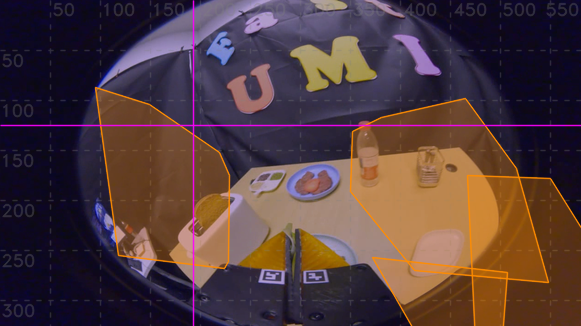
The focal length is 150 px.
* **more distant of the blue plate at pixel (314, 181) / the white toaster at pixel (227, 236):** blue plate
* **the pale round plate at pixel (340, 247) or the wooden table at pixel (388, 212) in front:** pale round plate
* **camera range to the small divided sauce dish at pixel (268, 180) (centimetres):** 68.1
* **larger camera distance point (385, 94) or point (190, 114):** point (190, 114)
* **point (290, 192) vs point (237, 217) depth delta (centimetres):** 21.4
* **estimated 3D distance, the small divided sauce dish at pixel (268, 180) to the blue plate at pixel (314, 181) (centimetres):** 24.1
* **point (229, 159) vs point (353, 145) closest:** point (353, 145)
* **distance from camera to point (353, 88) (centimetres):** 57.5
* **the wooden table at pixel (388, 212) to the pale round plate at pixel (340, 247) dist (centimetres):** 16.8
